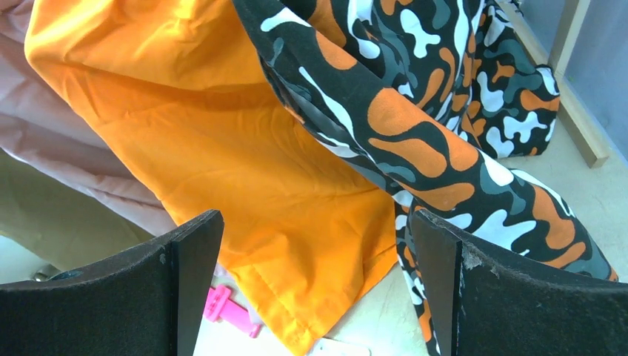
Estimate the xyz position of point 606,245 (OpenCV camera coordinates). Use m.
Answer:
(0.313, 0.067, 0.347)

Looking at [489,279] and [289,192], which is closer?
[489,279]

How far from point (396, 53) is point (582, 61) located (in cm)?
42.6

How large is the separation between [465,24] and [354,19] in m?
0.134

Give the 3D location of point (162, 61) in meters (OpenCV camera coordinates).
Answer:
(-0.102, -0.079, 0.207)

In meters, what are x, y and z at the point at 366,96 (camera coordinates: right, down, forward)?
(0.021, -0.039, 0.145)

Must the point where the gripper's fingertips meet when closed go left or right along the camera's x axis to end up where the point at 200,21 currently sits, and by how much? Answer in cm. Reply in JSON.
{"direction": "left", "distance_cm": 7.4}

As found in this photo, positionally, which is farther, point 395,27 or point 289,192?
point 289,192

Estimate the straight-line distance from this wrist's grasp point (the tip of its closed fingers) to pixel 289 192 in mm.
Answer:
197

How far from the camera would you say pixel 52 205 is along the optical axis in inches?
15.79

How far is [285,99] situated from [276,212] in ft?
0.720

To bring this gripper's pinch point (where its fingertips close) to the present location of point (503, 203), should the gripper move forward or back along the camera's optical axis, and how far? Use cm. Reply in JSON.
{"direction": "forward", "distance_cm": 3.4}

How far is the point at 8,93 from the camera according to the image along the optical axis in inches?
9.20

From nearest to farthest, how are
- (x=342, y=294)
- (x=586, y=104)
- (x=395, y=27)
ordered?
(x=395, y=27)
(x=342, y=294)
(x=586, y=104)

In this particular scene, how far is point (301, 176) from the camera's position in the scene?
0.334 m

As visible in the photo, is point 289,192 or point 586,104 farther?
point 586,104

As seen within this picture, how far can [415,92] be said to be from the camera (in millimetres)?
230

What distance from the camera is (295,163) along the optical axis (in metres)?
0.336

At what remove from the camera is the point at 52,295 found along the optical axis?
0.180 feet

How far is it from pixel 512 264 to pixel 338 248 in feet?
1.094

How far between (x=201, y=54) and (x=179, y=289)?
0.564ft

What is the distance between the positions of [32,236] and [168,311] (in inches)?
17.28

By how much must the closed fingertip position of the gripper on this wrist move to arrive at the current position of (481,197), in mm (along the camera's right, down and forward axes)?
(91, -7, 27)

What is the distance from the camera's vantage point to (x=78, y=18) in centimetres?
18.2

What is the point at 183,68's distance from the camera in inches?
8.61

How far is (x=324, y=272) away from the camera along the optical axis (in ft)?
1.315

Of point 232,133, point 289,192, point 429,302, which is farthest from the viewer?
point 289,192
